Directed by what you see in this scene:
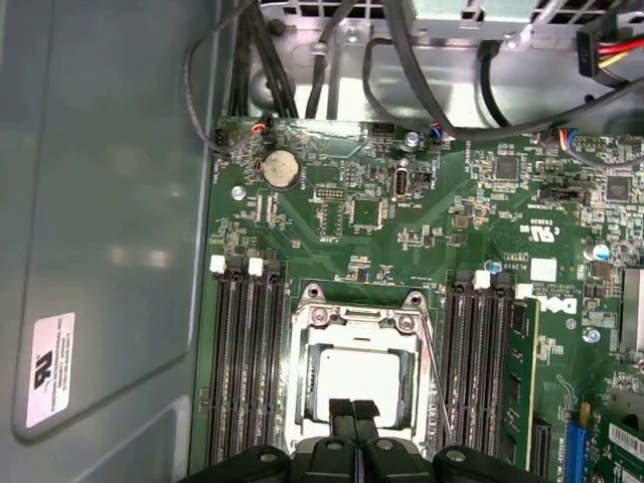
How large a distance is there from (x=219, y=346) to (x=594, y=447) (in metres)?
0.194

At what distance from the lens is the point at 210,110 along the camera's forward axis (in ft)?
0.721

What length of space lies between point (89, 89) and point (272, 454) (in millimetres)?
121

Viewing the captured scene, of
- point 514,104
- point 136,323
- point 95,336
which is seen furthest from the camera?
point 514,104

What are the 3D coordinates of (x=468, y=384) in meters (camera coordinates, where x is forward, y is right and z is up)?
(0.209, 0.077, -0.073)

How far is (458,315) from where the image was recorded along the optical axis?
211 millimetres

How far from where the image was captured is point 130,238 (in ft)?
0.504

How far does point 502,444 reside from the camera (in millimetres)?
204

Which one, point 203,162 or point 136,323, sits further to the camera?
point 203,162

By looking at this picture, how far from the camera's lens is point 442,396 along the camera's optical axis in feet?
0.687

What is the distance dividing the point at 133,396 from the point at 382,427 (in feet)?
0.402

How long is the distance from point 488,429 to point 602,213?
0.423ft

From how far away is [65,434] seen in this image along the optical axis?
12.4 cm

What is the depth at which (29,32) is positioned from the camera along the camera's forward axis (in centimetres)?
10.0

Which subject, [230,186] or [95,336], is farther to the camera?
[230,186]

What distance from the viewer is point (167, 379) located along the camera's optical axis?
0.633ft

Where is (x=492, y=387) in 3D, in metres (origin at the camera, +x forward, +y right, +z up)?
(0.208, 0.090, -0.074)

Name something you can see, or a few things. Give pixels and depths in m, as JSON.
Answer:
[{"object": "cpu", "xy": [362, 373], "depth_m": 0.208}, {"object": "green motherboard", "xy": [403, 215], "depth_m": 0.218}]
